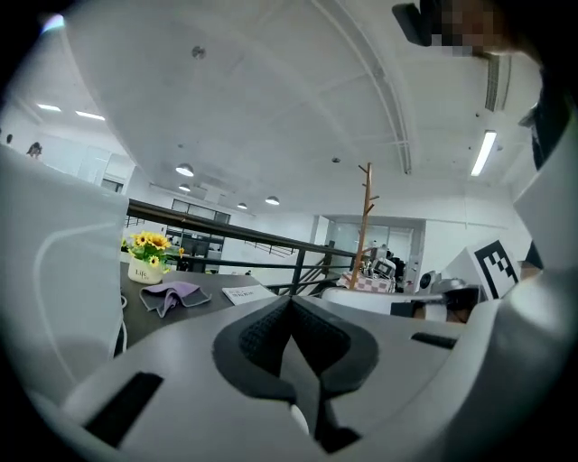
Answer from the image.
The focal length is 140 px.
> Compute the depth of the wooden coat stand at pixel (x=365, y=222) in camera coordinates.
33.6 in.
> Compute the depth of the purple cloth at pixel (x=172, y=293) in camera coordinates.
10.6 in.
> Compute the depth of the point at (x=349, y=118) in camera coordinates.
81.6 in.
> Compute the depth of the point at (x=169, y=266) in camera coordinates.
14.5 in.
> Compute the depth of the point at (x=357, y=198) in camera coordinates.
145.6 in.
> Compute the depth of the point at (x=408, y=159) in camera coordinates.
91.9 in.
